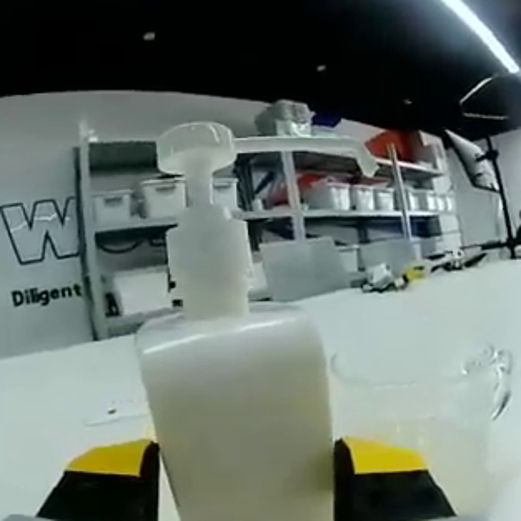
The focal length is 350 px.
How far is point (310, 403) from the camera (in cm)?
10.5
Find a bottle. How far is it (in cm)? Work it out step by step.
Location: (232, 370)
Edges: (144, 379), (324, 353)
Apparent size = √((324 − 144)² + (379 − 353)²) = 182 px
Actual size ≈ 5.7 cm
Depth = focal length × actual size / apparent size = 350 × 5.7 / 182 = 11.0 cm
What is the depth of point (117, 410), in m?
0.364
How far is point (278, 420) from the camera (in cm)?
10.3
